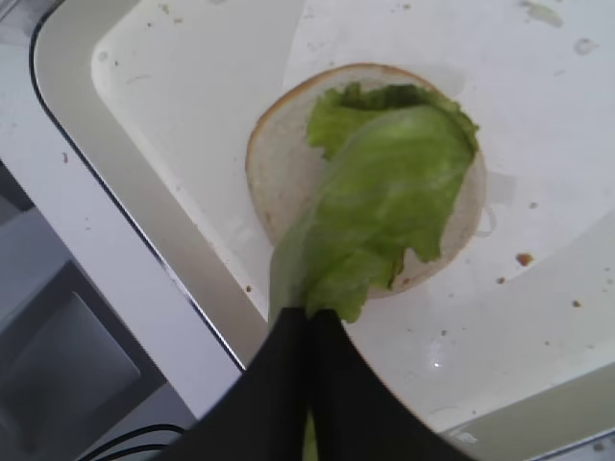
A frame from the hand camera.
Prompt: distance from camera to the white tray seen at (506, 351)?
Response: Its depth is about 0.204 m.

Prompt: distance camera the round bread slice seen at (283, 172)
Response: Roughly 0.190 m from the viewpoint.

